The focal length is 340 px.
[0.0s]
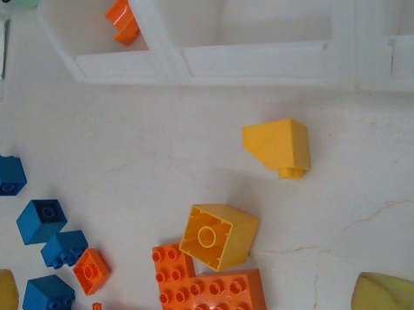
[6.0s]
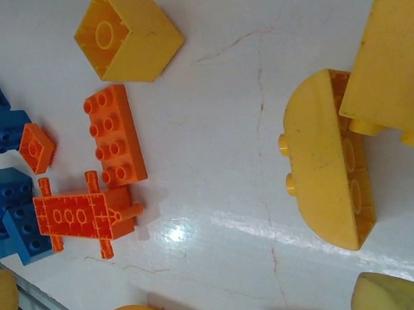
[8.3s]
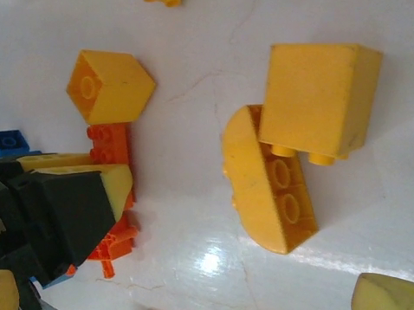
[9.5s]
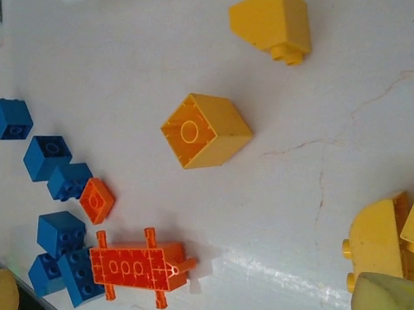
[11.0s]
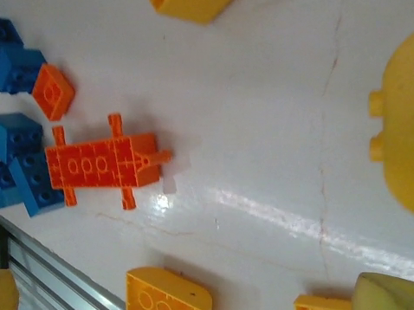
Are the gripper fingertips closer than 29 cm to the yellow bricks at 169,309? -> Yep
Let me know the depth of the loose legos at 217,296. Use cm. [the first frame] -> 23.1 cm
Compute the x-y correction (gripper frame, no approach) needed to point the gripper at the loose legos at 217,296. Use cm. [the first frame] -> Right: 2.3 cm / down: 11.1 cm
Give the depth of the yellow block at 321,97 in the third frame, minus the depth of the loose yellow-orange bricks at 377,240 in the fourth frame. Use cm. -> -2.4 cm
